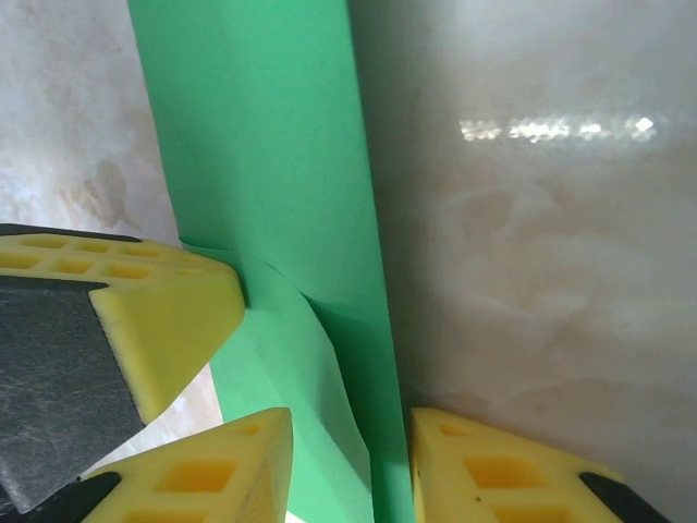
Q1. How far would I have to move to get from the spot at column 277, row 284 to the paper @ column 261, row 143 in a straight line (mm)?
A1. Close to 35 mm.

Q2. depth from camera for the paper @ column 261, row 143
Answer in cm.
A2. Its depth is about 9.8 cm.

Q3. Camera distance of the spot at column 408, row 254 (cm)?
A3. Looks like 8.4 cm.

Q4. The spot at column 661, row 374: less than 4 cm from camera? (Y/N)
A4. N

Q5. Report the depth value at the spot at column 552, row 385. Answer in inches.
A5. The camera is 2.9 in from the spot at column 552, row 385.

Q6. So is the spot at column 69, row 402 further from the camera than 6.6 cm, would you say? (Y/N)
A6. Y

